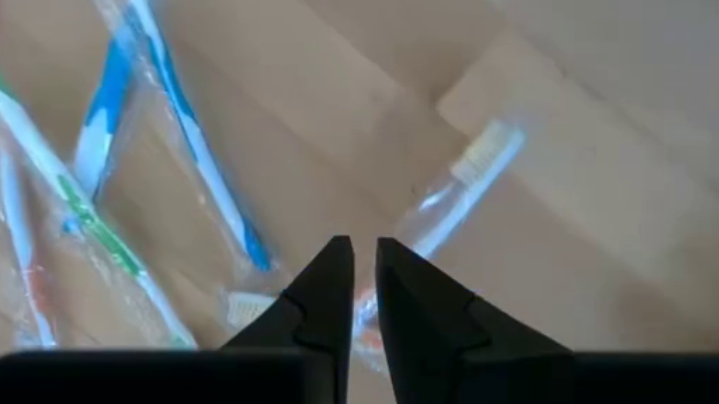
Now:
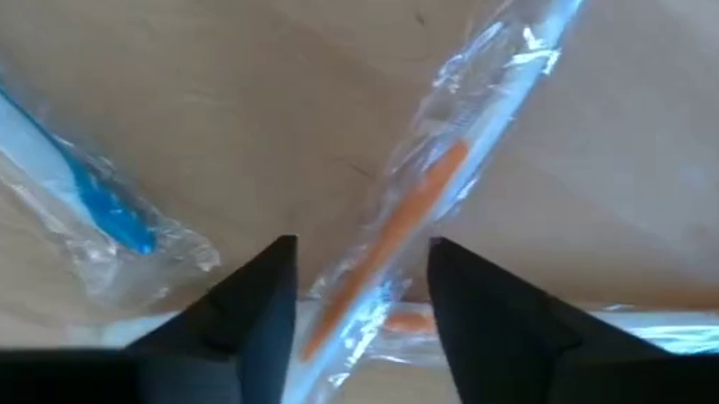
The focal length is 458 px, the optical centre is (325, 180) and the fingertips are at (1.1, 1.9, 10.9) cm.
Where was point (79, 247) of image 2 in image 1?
[236, 259]
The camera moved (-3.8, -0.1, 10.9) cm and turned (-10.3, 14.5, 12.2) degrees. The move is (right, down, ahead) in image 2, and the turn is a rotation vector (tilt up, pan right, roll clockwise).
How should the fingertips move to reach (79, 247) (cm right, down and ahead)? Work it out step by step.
Match in image 1: (236, 259)
Lens distortion: small
Corrected for the turn = (236, 259) rotated by (10.3, -14.5, -12.2) degrees = (122, 210)
Shift in x = 122 - 79 = 43 px
Pixels from centre = 122 - 325 = -203 px
Depth = (focal length * move right - pixels from centre * move ahead) / shift = (458 * (-3.8) - (-203) * 10.9) / 43 = (-1740.4 - (-2212.7)) / 43 = 472.3 / 43 = 11.0 cm
Right of the camera = (x - centre x) * depth / focal length = (79 - 325) * 11.0 / 458 = -5.9 cm
Down from the camera = (y - centre y) * depth / focal length = (247 - 180) * 11.0 / 458 = 1.6 cm
Offset = (right, down, depth) - fingertips = (-5.9, 1.6, 11.0) - (1.1, 1.9, 10.9) = (-7.0, -0.3, 0.1) cm
Between the fingers? no
